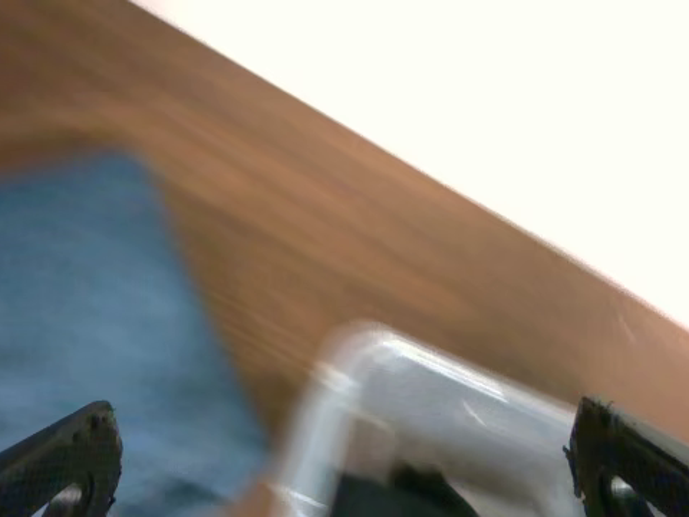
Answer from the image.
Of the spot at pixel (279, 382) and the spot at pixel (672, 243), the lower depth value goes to the spot at pixel (279, 382).
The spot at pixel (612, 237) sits 49.7 cm from the camera.
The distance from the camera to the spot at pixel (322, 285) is 39.7 cm.
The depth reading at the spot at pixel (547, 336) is 46.2 cm.
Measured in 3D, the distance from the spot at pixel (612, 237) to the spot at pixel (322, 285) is 32.7 cm.
